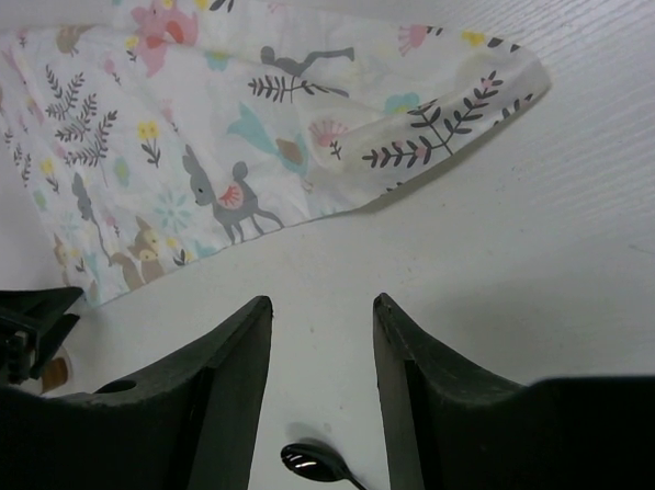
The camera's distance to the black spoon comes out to 334 mm.
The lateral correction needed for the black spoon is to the left.
